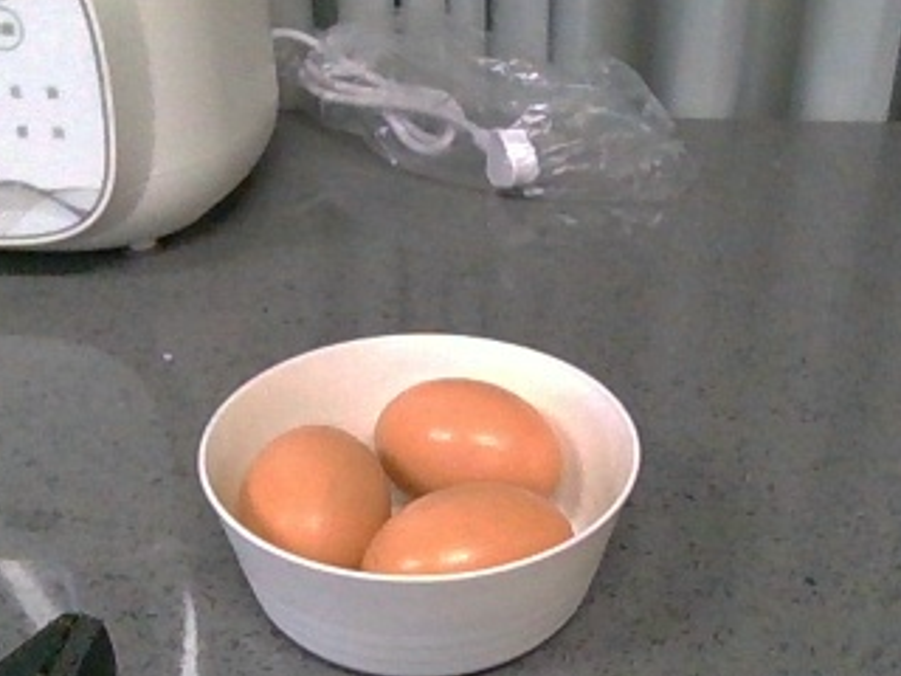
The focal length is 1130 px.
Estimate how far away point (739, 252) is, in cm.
53.7
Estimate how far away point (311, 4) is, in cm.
71.4
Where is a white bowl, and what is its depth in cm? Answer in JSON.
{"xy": [370, 621], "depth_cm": 27.1}
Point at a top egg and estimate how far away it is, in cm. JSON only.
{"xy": [449, 429], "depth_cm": 32.7}
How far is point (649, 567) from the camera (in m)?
0.332
